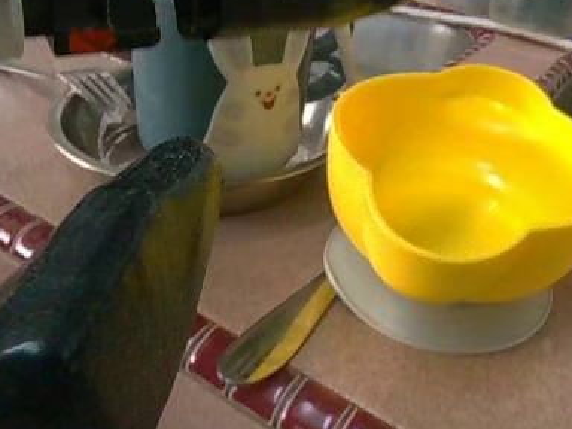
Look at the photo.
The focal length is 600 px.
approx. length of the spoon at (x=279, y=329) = 0.055 m
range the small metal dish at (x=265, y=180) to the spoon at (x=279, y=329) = 0.067 m
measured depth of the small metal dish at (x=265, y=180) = 0.260 m
